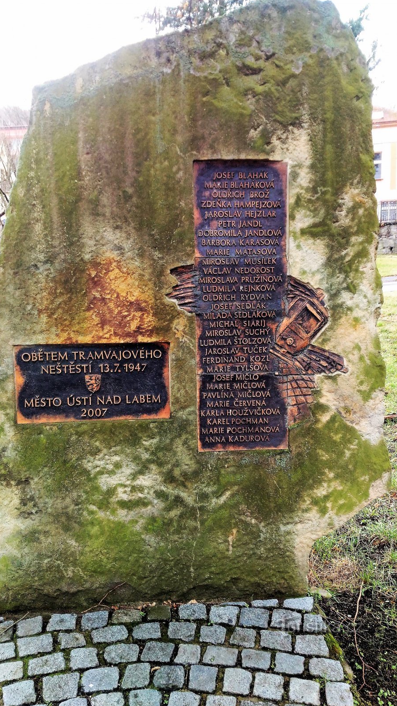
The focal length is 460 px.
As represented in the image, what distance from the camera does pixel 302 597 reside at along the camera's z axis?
2831 mm

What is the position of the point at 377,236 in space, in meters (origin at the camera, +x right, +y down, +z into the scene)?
(1.12, -0.73, 2.88)

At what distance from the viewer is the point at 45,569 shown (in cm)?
278

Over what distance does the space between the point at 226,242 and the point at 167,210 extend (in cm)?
40

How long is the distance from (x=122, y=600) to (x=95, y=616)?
18cm

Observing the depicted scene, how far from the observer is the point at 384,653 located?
2.41 metres

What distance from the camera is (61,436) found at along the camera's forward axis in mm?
2792

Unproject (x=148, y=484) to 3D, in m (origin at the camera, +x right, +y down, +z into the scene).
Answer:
(-0.30, 0.80, 2.80)

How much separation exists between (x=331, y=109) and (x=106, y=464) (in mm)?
2512

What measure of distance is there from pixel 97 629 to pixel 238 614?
82cm

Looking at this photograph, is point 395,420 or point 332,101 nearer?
point 332,101

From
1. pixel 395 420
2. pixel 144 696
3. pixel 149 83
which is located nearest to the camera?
pixel 144 696

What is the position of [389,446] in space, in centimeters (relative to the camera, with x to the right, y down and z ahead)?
(178, 87, 429)

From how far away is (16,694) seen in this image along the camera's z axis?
2.23 metres

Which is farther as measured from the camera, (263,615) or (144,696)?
(263,615)

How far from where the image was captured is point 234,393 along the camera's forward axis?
2861 mm

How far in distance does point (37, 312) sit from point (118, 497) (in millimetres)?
1216

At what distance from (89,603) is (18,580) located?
0.45 m

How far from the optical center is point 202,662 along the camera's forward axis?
2383 mm

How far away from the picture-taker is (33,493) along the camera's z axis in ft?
9.14

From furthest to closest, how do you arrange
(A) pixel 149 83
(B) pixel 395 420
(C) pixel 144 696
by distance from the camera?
(B) pixel 395 420 > (A) pixel 149 83 > (C) pixel 144 696

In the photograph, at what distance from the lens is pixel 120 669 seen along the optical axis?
7.70ft

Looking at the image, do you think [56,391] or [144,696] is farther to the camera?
[56,391]
